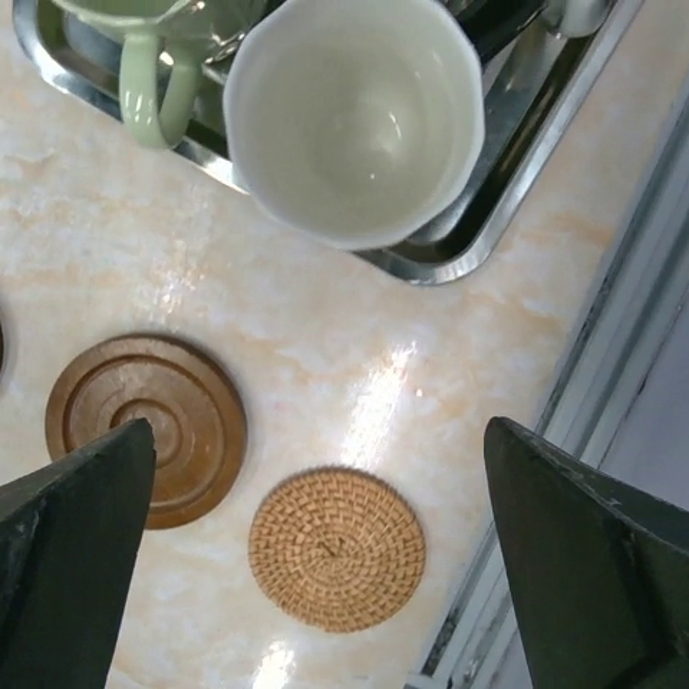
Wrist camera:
The real width of the woven coaster at (336, 534) is roughly 9.9 cm.
Checking the metal tray at (543, 75) against the pale green cup, the one with less depth is the pale green cup.
The actual distance between the woven coaster at (336, 534) and the metal tray at (543, 75) is close to 26.0 cm.
